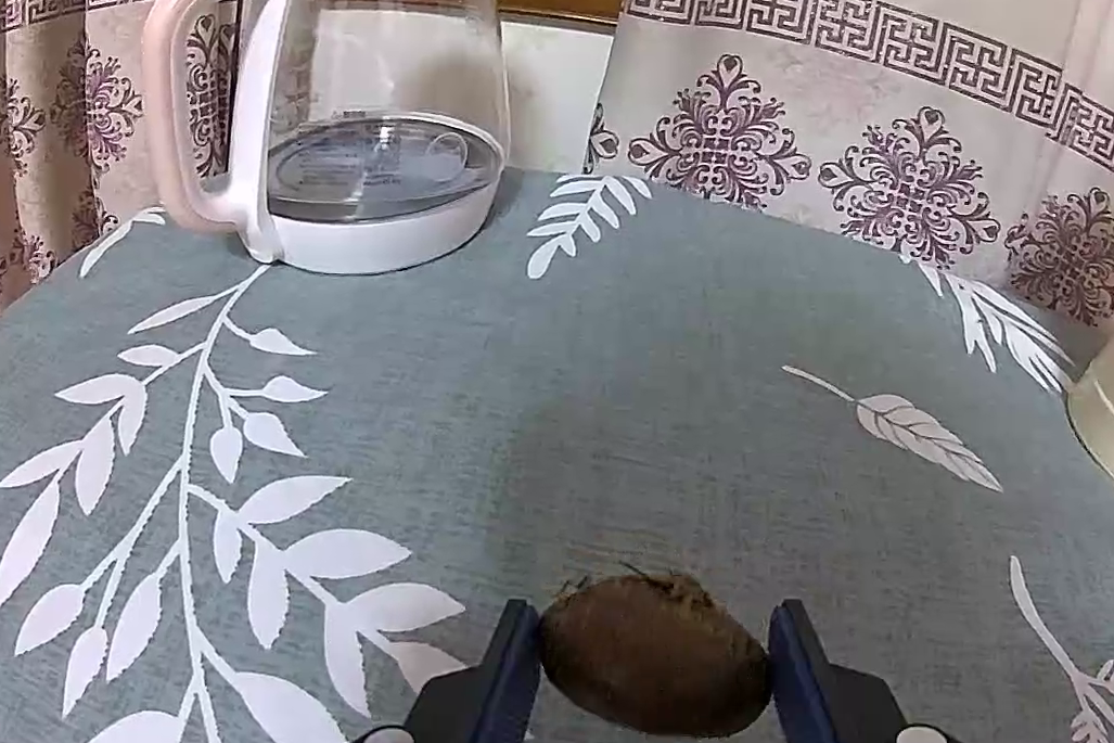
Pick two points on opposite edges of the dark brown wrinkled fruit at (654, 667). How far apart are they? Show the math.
Actual size ≈ 2.8 cm
Endpoints: (652, 575), (657, 735)
Apparent size = sqrt((657 - 652)^2 + (735 - 575)^2) = 160 px
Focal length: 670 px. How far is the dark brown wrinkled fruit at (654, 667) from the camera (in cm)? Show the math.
Distance from the camera = focal length * actual size / apparent size = 670 * 2.8 / 160 = 11.7 cm
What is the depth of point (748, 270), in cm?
36.7
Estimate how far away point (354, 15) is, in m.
0.235
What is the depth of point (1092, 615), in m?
0.225
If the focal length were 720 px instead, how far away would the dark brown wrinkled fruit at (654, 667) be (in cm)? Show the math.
Distance from the camera = focal length * actual size / apparent size = 720 * 2.8 / 160 = 12.6 cm
